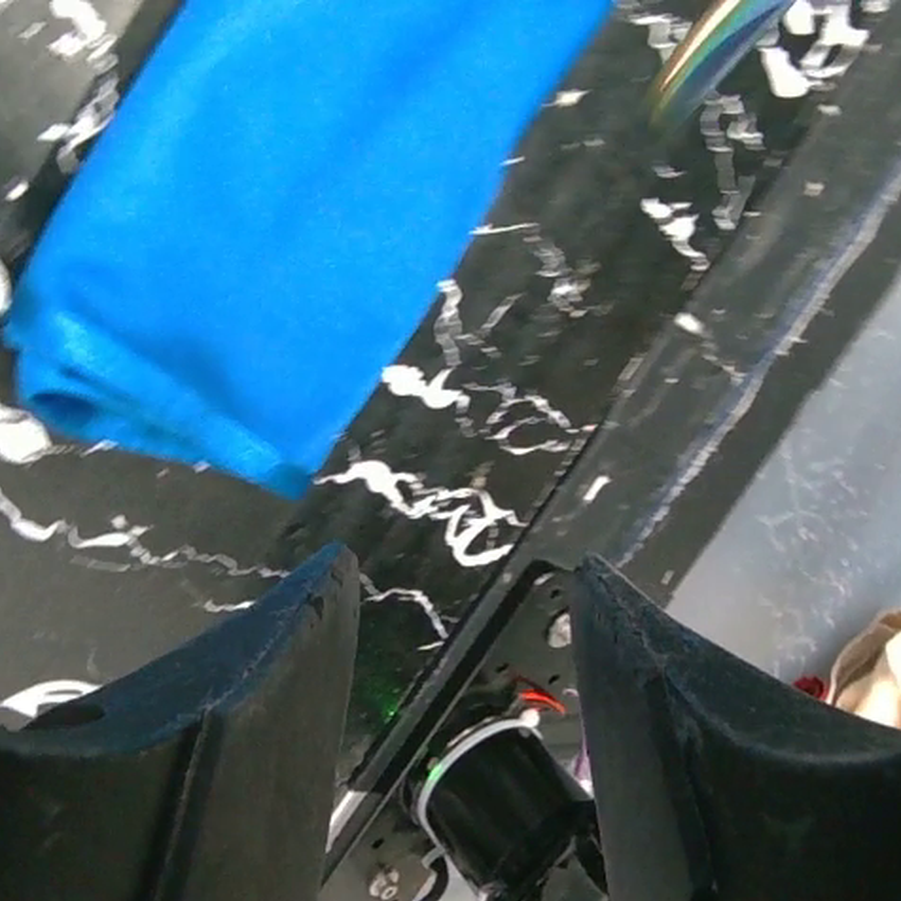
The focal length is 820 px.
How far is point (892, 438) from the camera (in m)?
0.48
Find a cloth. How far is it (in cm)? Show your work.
Pixel: (284, 188)
Opposite edges: (129, 92), (438, 280)
Span in the image = sqrt((438 - 129)^2 + (280 - 92)^2) = 362 px
Physical span: about 8.7 cm
Depth = focal length * physical span / span in the image = 820 * 8.7 / 362 = 19.7 cm
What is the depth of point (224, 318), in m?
0.19
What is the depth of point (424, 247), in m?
0.21
